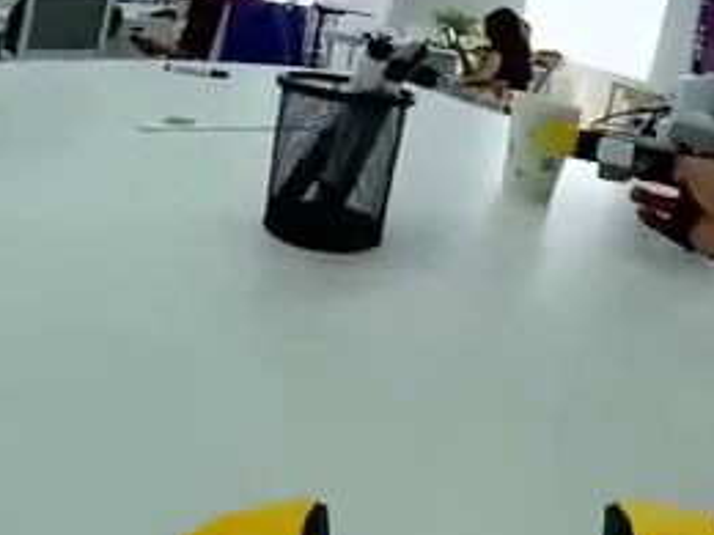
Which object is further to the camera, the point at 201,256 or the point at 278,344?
the point at 201,256

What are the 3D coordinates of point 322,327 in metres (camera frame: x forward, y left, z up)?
(0.278, 0.017, -0.029)

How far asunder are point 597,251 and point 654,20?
509.1 centimetres

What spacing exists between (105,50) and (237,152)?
8.178 ft

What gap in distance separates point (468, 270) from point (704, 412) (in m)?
0.174

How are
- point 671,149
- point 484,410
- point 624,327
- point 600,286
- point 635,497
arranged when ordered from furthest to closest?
point 671,149, point 600,286, point 624,327, point 484,410, point 635,497

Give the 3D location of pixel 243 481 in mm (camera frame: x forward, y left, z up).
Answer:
(180, 39, -70)

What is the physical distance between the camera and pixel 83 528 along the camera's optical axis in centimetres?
14.9

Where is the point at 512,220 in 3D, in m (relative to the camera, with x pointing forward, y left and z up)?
(0.480, -0.131, 0.040)

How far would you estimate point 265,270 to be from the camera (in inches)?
12.72

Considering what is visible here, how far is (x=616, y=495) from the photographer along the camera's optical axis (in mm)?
191

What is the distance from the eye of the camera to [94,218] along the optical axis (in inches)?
13.85

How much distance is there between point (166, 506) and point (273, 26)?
2593mm

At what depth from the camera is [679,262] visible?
455 mm

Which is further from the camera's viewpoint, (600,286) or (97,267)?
(600,286)

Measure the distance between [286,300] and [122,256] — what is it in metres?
0.101

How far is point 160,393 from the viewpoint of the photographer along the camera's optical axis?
0.214 metres

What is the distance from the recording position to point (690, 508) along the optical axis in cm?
18.4

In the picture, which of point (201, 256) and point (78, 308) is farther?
point (201, 256)

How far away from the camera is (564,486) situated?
19.5 centimetres

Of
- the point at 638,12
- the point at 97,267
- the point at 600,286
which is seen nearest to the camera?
the point at 97,267

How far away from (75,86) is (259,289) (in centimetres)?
65.1

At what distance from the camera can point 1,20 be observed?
266.4cm
